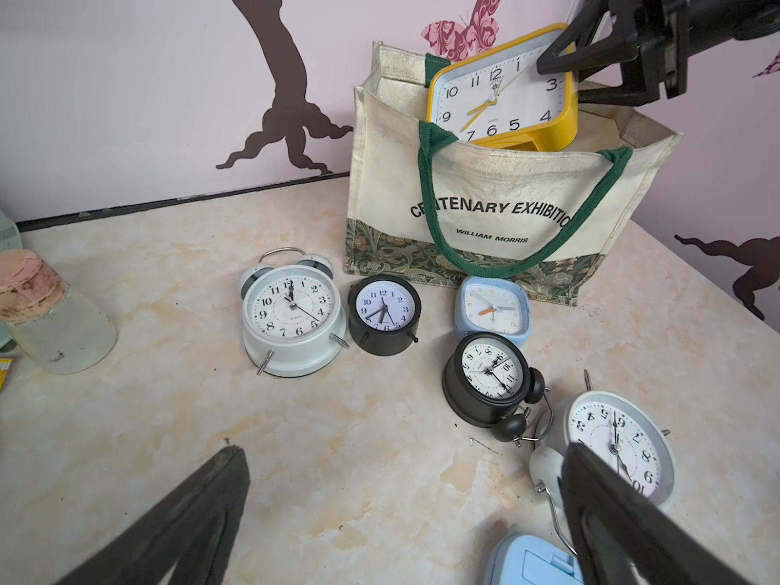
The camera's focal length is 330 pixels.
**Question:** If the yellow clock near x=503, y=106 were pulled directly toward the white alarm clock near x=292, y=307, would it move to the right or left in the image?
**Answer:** left

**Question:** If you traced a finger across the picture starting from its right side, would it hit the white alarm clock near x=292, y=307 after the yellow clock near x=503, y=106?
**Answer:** yes

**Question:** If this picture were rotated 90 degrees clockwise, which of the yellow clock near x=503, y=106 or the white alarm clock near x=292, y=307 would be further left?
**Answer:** the white alarm clock

